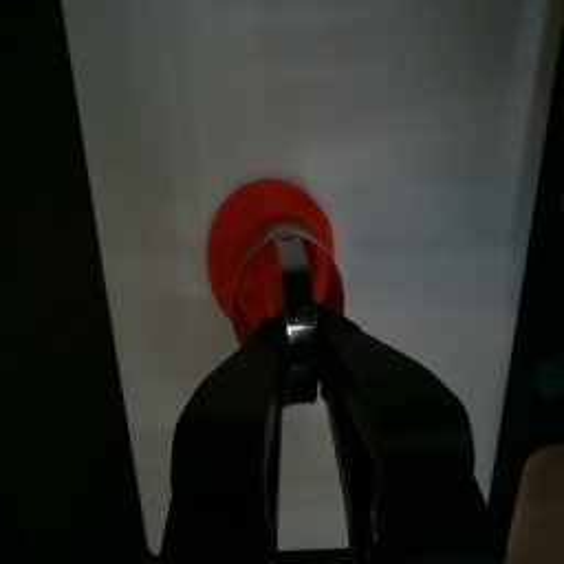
distance from the surface at (x=501, y=318) to the surface at (x=203, y=351) ... 222 millimetres
point-to-point distance the surface at (x=47, y=377)–the surface at (x=518, y=358) ... 357 millimetres
estimated 3D distance, the surface at (x=355, y=391) to the surface at (x=549, y=364) ... 256 millimetres
the surface at (x=47, y=377) depth ... 258 millimetres
lens-to-surface at (x=518, y=358) distance ... 259 millimetres
